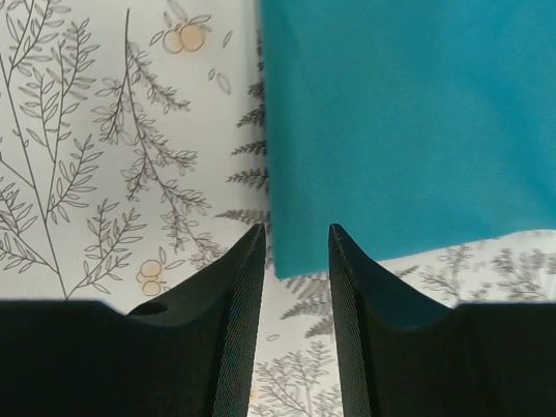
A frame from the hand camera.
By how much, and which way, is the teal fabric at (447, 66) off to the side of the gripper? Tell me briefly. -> Best guess: 0.067 m right.
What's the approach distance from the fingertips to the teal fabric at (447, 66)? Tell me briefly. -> The teal fabric at (447, 66) is 0.075 m ahead.
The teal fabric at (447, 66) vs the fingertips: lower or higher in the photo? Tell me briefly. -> The teal fabric at (447, 66) is higher in the photo.
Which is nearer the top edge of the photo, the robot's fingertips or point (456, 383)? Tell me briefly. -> The robot's fingertips are nearer the top of the photo than point (456, 383).
